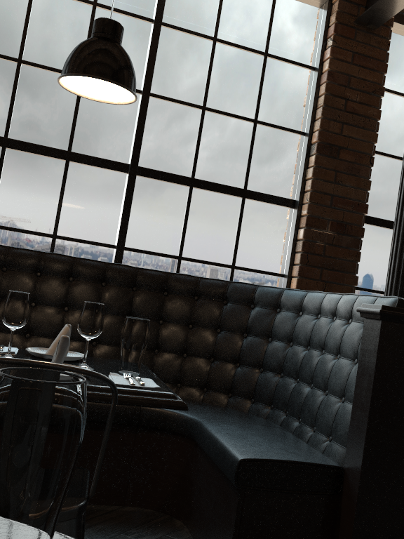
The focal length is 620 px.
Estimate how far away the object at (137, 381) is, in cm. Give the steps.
Edges: (108, 377), (155, 382)
Actual span ~ 15.9 cm
Span in pixels = sqrt((155 - 108)**2 + (382 - 377)**2) = 47 px
Depth = focal length * actual span / span in pixels = 620 * 15.9 / 47 = 209.7 cm
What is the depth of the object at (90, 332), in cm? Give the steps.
Edges: (95, 301), (82, 367)
Actual span ~ 24.6 cm
Span in pixels = sqrt((95 - 82)**2 + (367 - 301)**2) = 67 px
Depth = focal length * actual span / span in pixels = 620 * 24.6 / 67 = 227.6 cm
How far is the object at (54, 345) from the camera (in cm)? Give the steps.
Edges: (28, 353), (82, 353)
Actual span ~ 21.6 cm
Span in pixels = 82 - 28 = 54 px
Depth = focal length * actual span / span in pixels = 620 * 21.6 / 54 = 248.0 cm
